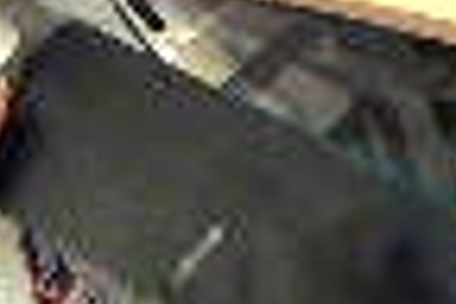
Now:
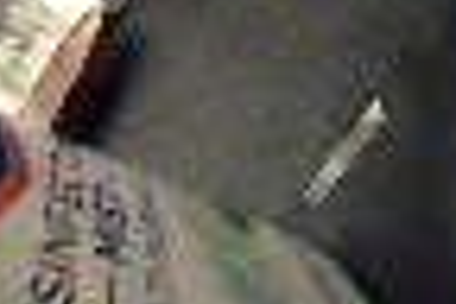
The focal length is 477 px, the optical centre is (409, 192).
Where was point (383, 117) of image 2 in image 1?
[223, 237]
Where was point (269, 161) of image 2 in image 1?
[144, 248]
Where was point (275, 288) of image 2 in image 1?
out of view
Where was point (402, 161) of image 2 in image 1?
[232, 273]
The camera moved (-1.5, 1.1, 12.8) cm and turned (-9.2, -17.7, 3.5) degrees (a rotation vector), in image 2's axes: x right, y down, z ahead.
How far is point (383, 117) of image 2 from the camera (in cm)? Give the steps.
Match in image 1: (223, 237)
Lens distortion: too large to triangulate
Estimated depth ~ 16.9 cm
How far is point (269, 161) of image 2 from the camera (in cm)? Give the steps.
Match in image 1: (144, 248)
Lens distortion: too large to triangulate
Estimated depth ~ 19.7 cm
